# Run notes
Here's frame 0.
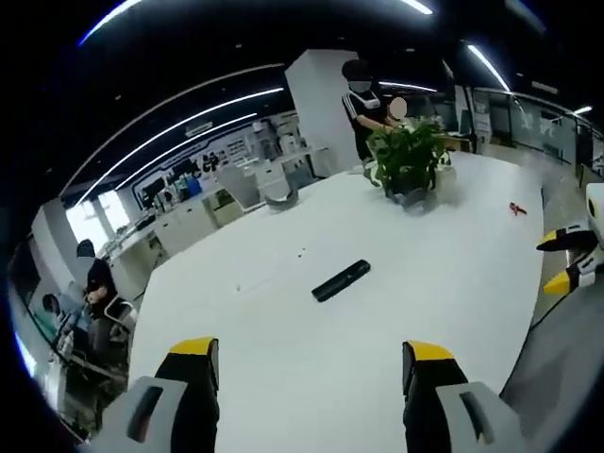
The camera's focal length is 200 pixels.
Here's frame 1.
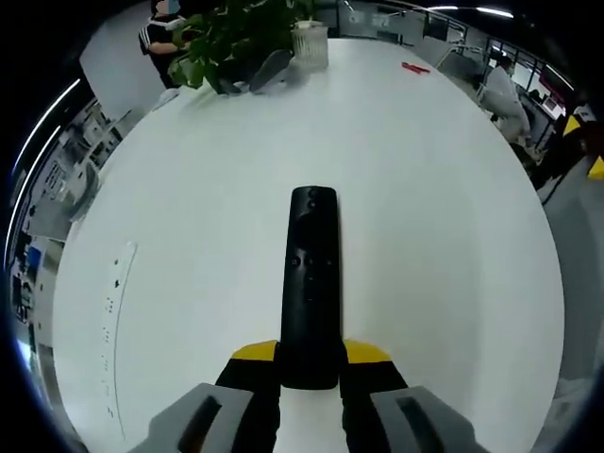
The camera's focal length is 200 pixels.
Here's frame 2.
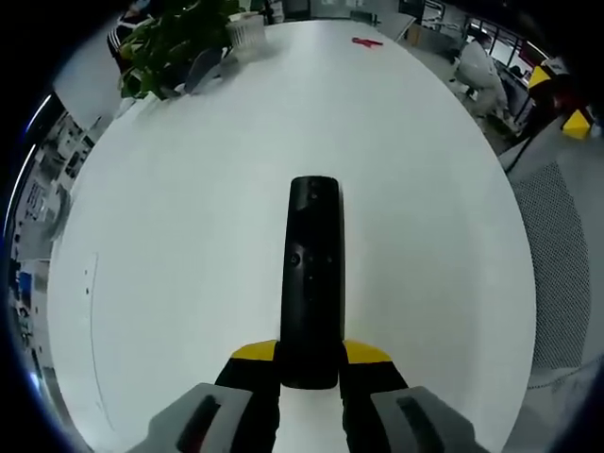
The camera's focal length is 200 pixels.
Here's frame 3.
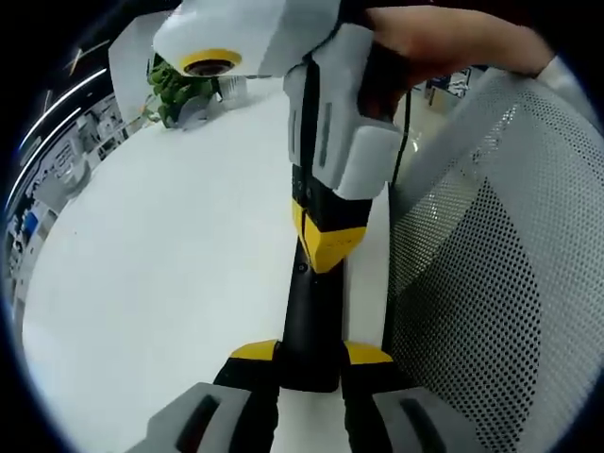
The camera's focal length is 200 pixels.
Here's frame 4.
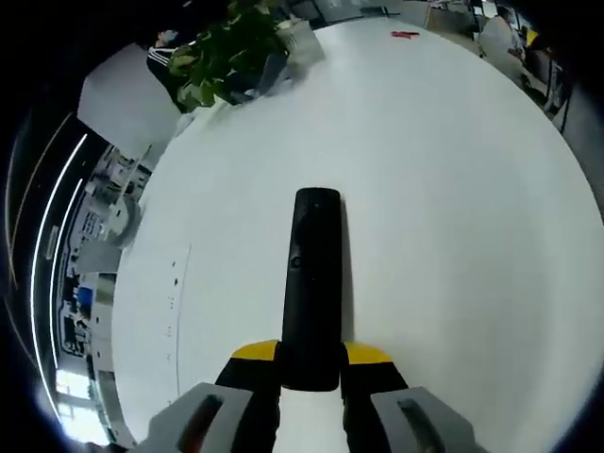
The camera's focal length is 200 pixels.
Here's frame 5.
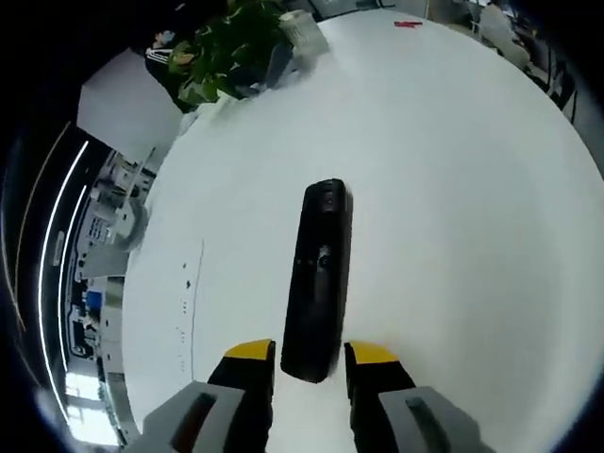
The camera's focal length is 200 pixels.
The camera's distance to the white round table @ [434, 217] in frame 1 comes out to 160 millimeters.
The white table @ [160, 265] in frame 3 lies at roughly 159 millimeters from the camera.
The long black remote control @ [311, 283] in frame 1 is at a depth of 119 millimeters.
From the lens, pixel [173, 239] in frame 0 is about 2127 millimeters away.
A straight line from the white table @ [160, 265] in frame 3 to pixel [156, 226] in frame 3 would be 65 millimeters long.
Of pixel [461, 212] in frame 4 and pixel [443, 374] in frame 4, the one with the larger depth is pixel [461, 212] in frame 4.
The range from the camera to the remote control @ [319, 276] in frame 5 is 136 millimeters.
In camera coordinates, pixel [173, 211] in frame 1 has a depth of 195 millimeters.
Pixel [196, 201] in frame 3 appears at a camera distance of 212 millimeters.
